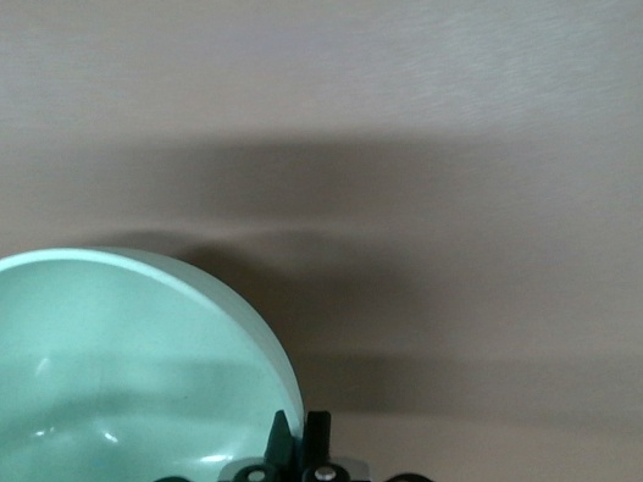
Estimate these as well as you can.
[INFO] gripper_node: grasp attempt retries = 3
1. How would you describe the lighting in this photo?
Dim, with soft shadows
2. For the point at (431, 104) and the point at (14, 167), whose distance to the camera is larger?
The point at (14, 167)
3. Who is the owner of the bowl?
The photo does not show who owns the bowl.
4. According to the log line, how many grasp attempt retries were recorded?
The log line records 3 grasp attempt retries.
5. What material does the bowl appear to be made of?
Glossy, smooth material, possibly plastic
